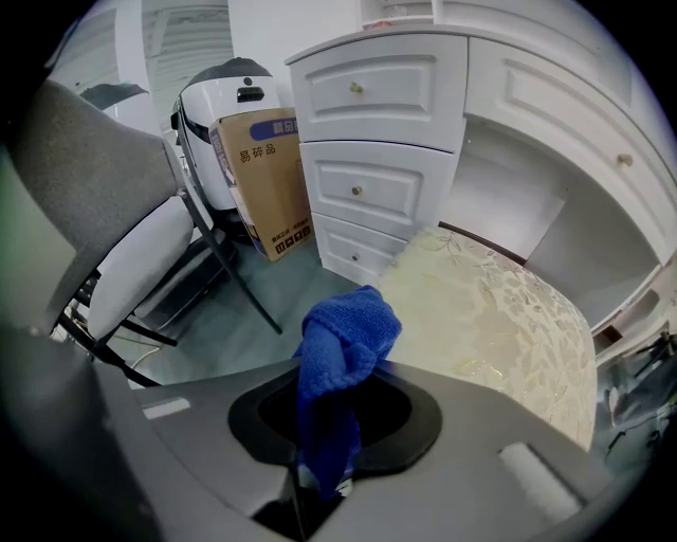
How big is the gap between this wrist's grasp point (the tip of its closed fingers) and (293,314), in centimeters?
53.1

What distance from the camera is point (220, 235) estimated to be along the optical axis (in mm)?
714

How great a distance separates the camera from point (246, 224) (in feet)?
2.319

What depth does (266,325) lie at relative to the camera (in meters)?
0.569

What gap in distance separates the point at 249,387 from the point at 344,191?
1.437 ft

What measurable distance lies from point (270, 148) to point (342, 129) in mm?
407

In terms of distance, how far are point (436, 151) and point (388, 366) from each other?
337 millimetres

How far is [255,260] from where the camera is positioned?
83.3 cm

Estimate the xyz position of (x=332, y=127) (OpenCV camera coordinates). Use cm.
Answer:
(-1.4, -33.7, 28.8)

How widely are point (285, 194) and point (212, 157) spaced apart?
1.593ft

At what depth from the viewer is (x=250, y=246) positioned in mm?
934

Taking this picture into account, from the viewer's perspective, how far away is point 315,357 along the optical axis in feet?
0.251

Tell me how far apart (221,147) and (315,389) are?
2.439ft

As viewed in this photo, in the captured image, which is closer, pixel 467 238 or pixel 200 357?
pixel 467 238

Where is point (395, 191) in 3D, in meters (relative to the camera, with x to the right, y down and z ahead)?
(0.124, -0.185, 0.319)

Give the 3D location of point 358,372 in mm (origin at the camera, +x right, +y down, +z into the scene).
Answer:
(10, 49, 73)

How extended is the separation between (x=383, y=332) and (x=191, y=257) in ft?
2.688

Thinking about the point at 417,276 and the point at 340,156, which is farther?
the point at 340,156

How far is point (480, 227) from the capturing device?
67.2 cm

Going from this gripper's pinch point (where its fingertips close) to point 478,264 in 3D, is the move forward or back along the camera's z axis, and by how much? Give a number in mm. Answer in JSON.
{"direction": "forward", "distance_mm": 43}

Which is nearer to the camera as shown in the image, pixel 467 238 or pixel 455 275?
pixel 455 275

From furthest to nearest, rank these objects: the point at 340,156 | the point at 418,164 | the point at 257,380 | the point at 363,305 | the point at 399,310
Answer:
the point at 340,156
the point at 418,164
the point at 399,310
the point at 363,305
the point at 257,380

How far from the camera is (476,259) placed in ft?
0.503

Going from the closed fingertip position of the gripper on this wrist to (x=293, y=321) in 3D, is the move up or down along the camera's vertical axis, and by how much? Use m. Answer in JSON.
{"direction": "down", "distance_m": 0.124}

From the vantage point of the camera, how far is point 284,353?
49.9 centimetres

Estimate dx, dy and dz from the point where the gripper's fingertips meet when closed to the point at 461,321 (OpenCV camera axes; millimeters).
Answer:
(109, -14, 4)

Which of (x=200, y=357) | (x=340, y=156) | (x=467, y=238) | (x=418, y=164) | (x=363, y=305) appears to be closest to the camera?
(x=363, y=305)
